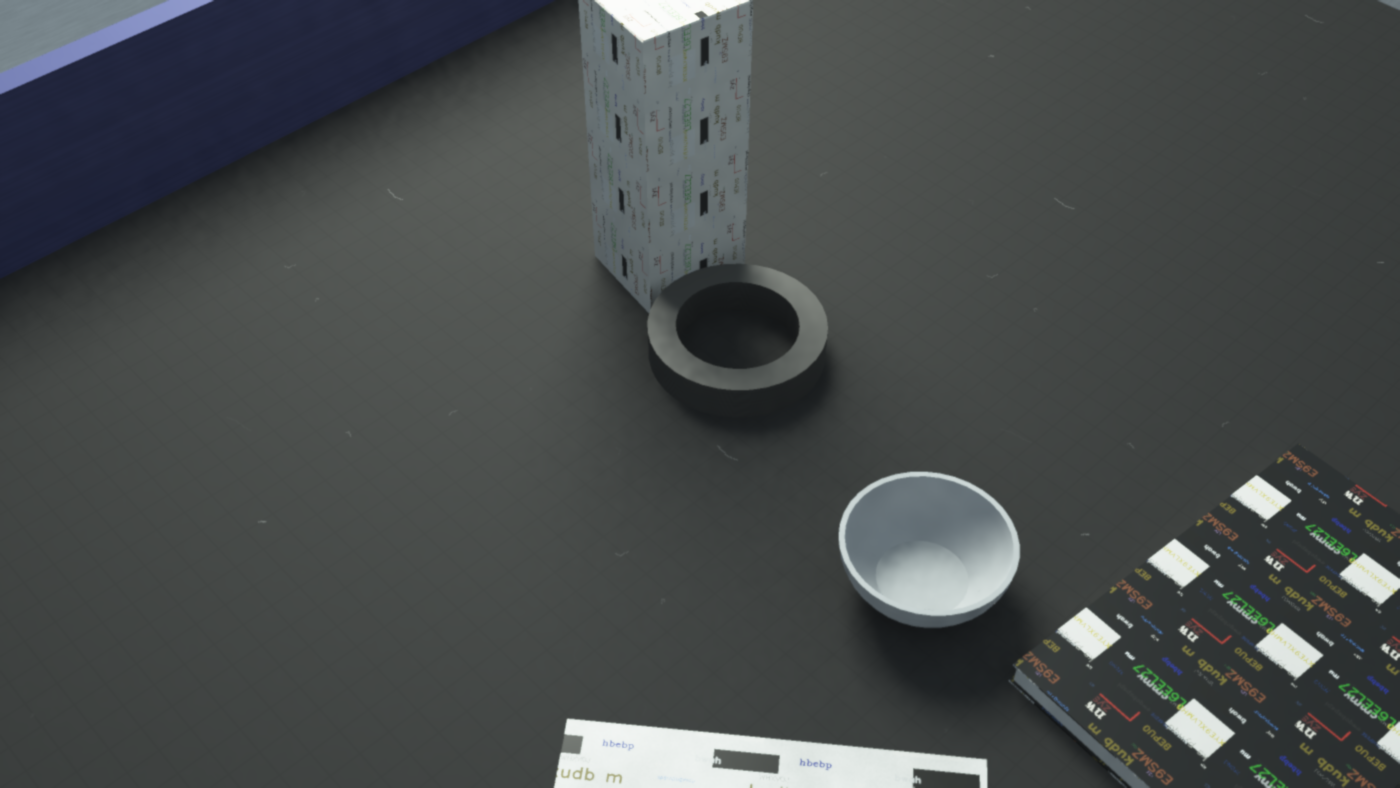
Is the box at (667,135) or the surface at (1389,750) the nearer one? The surface at (1389,750)
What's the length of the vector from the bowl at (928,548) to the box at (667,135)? Roughly 0.277 m
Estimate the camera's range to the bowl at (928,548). Roughly 0.832 m
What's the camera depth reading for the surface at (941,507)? Roughly 0.833 m
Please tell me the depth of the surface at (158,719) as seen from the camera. Roughly 0.762 m
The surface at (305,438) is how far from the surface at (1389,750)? Roughly 0.607 m
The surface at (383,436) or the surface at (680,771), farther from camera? The surface at (383,436)
